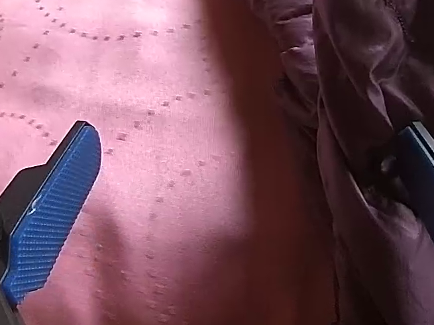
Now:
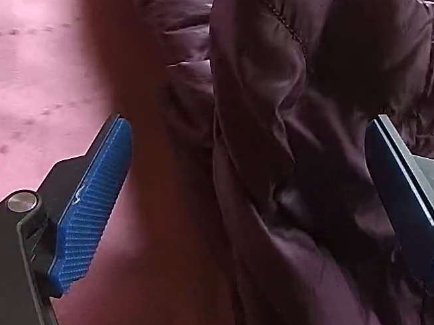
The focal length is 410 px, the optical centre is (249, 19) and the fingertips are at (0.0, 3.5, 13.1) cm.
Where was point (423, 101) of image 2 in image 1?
out of view
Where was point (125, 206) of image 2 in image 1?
[235, 189]
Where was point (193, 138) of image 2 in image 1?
[303, 119]
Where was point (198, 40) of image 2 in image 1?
[309, 27]
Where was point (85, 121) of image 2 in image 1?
[202, 111]
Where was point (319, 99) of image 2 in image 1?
[420, 68]
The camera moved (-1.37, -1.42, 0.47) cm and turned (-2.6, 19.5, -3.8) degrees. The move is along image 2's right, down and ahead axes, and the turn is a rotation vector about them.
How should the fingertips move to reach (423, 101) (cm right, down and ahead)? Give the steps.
Same point in image 1: out of view, so can't triangulate
Depth ≈ 13.8 cm
Right of the camera ≈ 6.3 cm
Down from the camera ≈ 3.0 cm
Offset = (right, down, depth) - fingertips = (6.3, 3.0, 13.8) - (0.0, 3.5, 13.1) = (6.3, -0.5, 0.7) cm
Between the fingers? no
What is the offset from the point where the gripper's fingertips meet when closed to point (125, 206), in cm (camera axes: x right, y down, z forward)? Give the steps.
Same point in image 1: (235, 189)
Lens distortion: too large to triangulate
Depth ≈ 15.1 cm
Right of the camera ≈ -5.1 cm
Down from the camera ≈ 7.7 cm
Offset = (right, down, depth) - fingertips = (-5.1, 7.7, 15.1) - (0.0, 3.5, 13.1) = (-5.1, 4.2, 2.0) cm
Between the fingers? no
